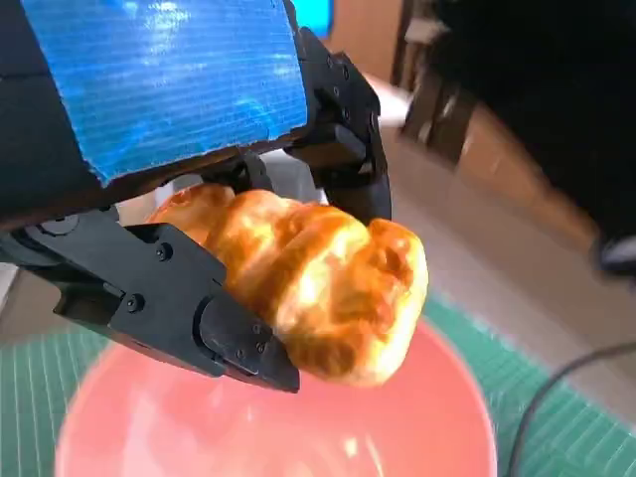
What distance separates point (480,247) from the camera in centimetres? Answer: About 193.6 centimeters from the camera.
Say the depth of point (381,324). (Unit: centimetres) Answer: Depth: 10.7 centimeters.
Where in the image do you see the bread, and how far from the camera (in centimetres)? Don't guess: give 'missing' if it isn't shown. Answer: (328,288), 11.5 centimeters
